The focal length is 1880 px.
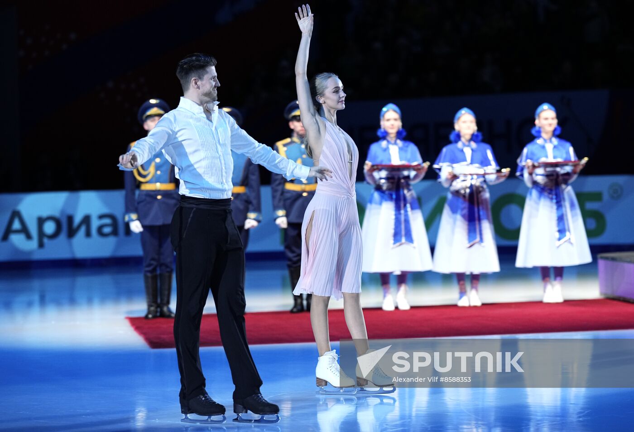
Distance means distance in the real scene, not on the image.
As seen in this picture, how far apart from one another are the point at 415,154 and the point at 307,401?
747 cm

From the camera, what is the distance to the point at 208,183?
30.5 ft

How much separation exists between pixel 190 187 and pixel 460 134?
8853 millimetres

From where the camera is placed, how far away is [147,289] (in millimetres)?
16859

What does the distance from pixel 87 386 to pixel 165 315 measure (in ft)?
18.0

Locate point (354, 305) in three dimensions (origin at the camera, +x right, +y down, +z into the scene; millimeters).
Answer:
(212, 509, 10633)

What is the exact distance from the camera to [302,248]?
35.4 ft

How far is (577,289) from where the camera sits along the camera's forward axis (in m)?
20.1

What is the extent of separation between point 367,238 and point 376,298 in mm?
1899

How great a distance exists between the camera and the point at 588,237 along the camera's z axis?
26.6 metres

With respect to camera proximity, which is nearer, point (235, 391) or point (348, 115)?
point (235, 391)

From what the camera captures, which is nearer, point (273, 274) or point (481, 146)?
point (481, 146)

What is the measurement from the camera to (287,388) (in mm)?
10977

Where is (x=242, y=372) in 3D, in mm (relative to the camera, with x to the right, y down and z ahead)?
(-373, 781, 9398)

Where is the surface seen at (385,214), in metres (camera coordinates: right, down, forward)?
(0.64, -0.01, 17.58)

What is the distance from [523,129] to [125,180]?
41.3 feet

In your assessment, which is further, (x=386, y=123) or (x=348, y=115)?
(x=348, y=115)

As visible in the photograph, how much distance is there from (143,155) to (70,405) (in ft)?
7.08

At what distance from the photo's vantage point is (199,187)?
365 inches

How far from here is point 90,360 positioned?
13.1m

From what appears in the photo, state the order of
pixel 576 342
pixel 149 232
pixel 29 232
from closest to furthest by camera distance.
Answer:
pixel 576 342 < pixel 149 232 < pixel 29 232

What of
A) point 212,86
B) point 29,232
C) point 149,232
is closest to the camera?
point 212,86

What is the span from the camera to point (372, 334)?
14398 mm
